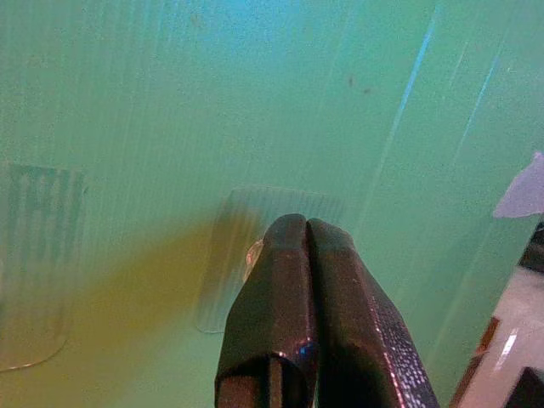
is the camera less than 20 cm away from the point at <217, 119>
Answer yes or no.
yes
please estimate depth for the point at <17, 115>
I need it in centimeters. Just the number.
8.4
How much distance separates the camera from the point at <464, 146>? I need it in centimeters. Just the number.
19.8
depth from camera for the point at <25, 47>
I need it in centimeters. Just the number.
8.0
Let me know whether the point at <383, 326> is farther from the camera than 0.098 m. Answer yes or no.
no
